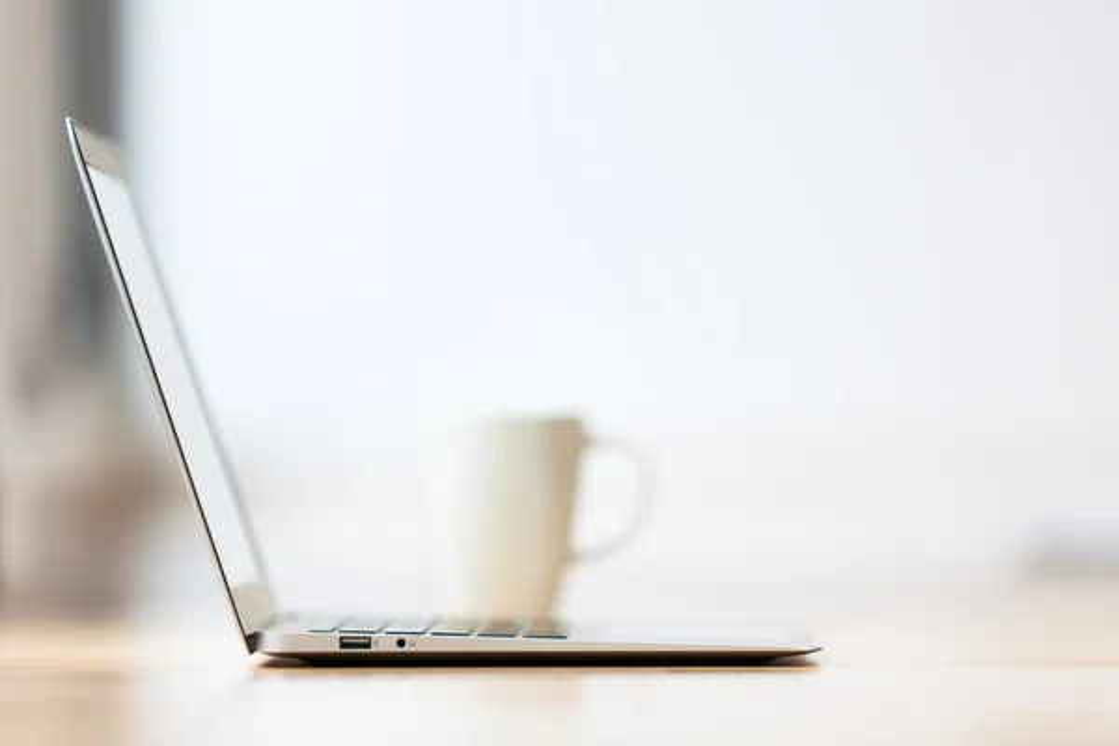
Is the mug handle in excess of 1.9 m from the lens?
no
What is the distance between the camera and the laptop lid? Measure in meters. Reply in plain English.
Roughly 0.927 m from the viewpoint.
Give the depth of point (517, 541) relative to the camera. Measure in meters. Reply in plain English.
Roughly 0.982 m.
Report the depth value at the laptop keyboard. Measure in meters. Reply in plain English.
I'd say 0.924 m.
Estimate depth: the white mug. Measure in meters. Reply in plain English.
Somewhere near 0.982 m.
